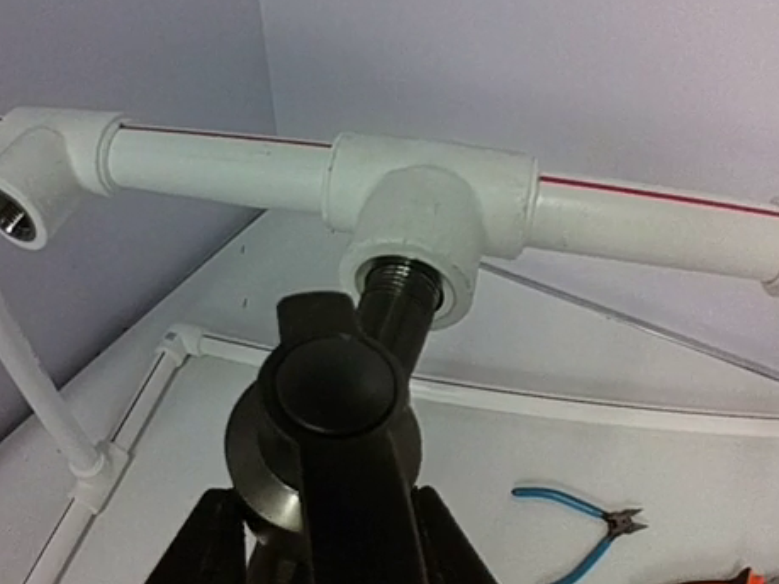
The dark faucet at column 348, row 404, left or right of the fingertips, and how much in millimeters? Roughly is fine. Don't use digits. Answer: four millimetres to the right
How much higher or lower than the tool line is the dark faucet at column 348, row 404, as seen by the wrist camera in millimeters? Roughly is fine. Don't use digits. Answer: thirty millimetres up
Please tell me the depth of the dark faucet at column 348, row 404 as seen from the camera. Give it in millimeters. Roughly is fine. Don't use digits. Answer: seventy-eight millimetres
